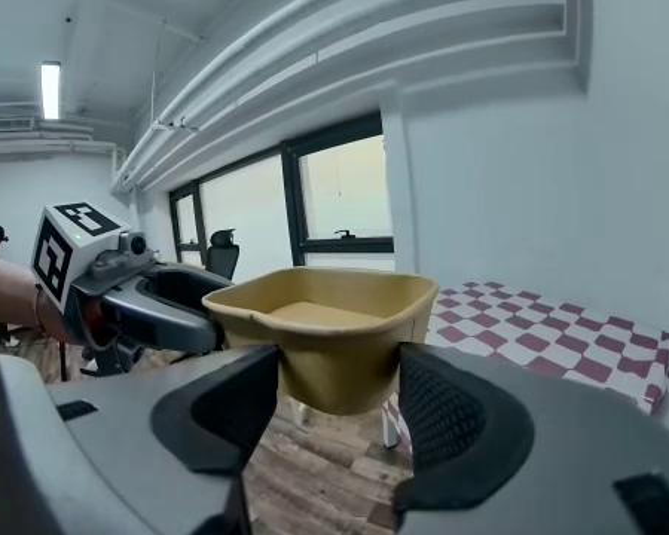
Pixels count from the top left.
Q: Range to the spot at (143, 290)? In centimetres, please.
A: 15.4 cm
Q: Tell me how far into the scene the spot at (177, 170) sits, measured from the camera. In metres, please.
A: 2.171 m
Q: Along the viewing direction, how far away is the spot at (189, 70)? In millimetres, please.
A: 1536 mm
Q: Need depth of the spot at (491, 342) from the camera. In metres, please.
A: 0.539 m
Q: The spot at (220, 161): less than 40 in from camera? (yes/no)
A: No
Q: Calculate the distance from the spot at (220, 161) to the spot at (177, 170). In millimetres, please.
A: 760 mm
